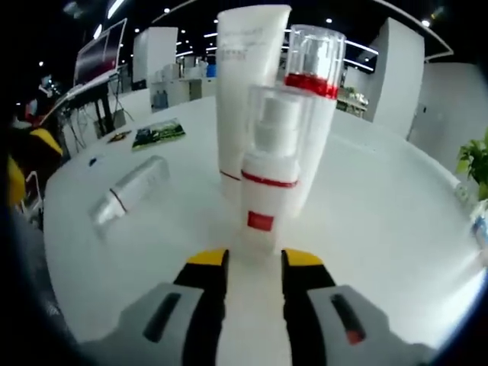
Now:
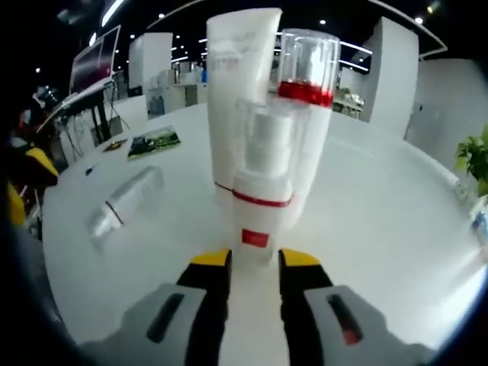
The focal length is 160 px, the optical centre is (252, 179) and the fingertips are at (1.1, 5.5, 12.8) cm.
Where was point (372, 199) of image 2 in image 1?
[374, 197]
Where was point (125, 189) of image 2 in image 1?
[130, 178]
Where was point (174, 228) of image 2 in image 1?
[178, 218]
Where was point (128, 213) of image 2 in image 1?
[132, 201]
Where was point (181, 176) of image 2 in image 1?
[186, 167]
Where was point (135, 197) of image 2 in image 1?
[140, 185]
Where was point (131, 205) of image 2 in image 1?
[136, 193]
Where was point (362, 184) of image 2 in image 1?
[364, 182]
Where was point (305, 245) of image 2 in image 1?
[307, 244]
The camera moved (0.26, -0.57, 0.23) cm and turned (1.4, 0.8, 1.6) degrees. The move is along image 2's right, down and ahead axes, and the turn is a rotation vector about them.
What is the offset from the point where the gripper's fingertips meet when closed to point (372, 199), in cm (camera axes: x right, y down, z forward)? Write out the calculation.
In image 1: (374, 197)
Lens distortion: too large to triangulate
Depth ≈ 20.3 cm
Right of the camera ≈ 19.3 cm
Down from the camera ≈ 3.2 cm
From the fingertips = (right, down, depth) - fingertips = (19.3, 3.2, 20.3) - (1.1, 5.5, 12.8) = (18.2, -2.3, 7.5) cm
Is that point where the fingertips would close? no
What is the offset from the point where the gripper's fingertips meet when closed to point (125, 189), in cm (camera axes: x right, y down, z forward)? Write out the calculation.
In image 1: (130, 178)
Lens distortion: too large to triangulate
Depth ≈ 14.1 cm
Right of the camera ≈ -14.6 cm
Down from the camera ≈ 1.1 cm
From the fingertips = (right, down, depth) - fingertips = (-14.6, 1.1, 14.1) - (1.1, 5.5, 12.8) = (-15.7, -4.4, 1.3) cm
Is that point where the fingertips would close? no
